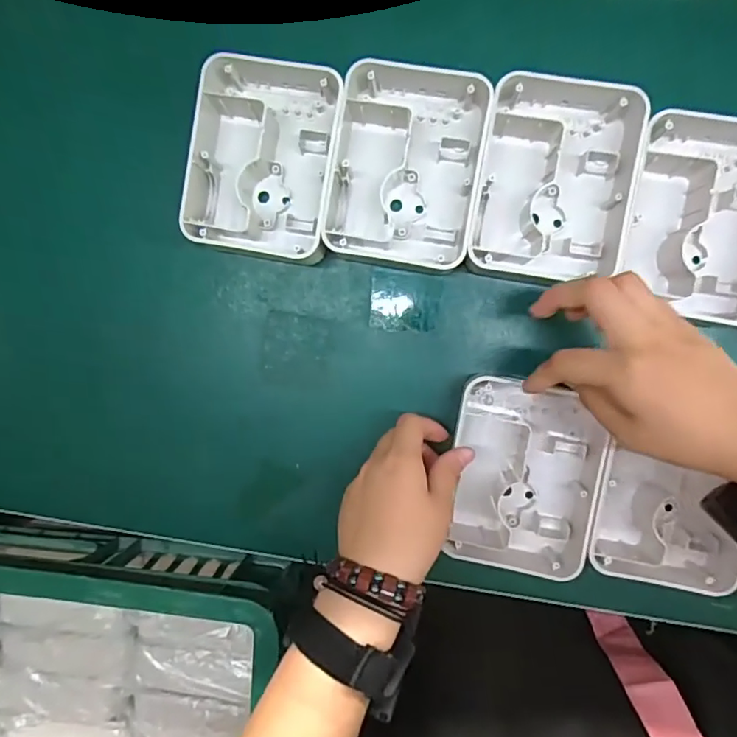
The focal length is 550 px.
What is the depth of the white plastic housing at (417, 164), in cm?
38.5
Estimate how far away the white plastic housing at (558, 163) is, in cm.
37.6
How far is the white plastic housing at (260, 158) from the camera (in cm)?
39.6
